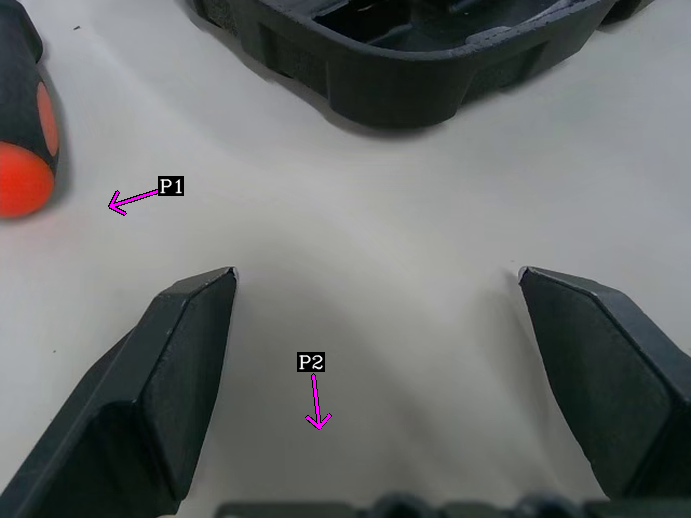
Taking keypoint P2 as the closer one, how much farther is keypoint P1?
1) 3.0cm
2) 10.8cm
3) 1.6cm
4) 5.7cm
1
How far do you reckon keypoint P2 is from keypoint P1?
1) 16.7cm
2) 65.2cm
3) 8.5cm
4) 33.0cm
3
